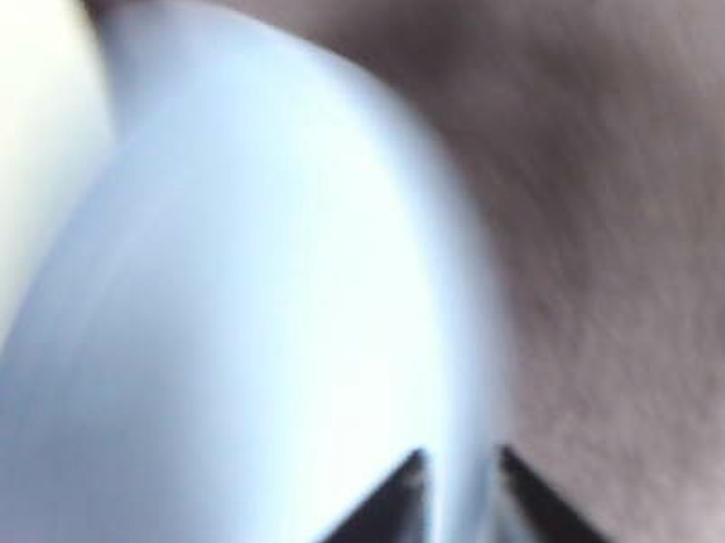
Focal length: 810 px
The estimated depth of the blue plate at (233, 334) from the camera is 212 millimetres.
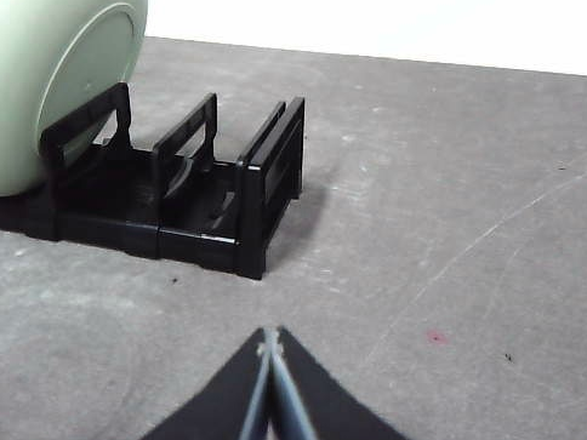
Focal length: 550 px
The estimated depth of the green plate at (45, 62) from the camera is 293 millimetres.
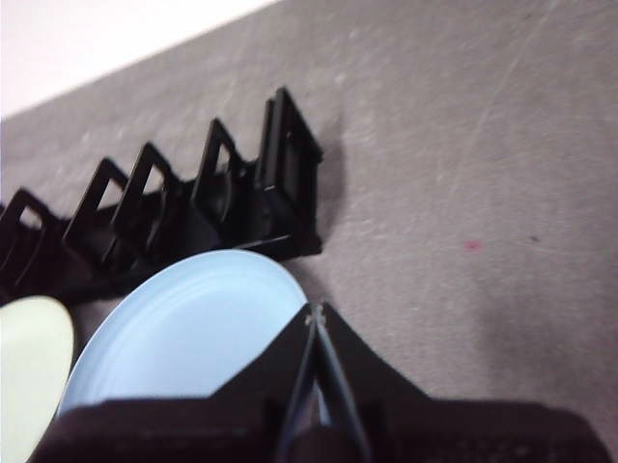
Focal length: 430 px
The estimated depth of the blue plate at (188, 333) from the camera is 338 millimetres.
